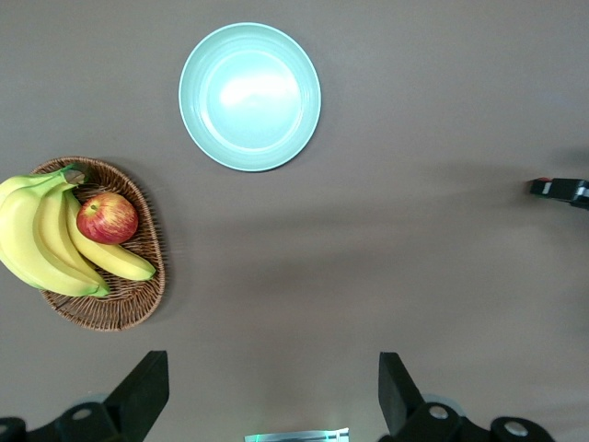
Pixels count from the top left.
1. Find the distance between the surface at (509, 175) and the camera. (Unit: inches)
21.5
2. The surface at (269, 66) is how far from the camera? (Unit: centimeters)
50.3
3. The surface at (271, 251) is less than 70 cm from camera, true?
Yep.
